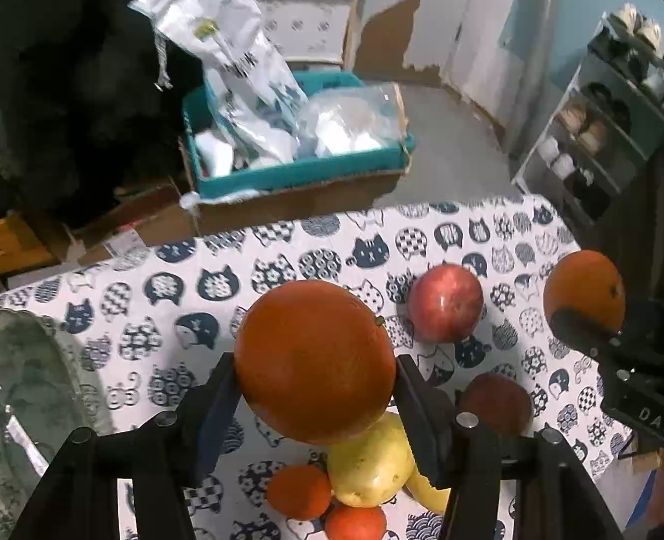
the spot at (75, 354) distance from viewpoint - 20.4 cm
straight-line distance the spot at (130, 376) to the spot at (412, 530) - 26.9 cm
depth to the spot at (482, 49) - 121.4 cm
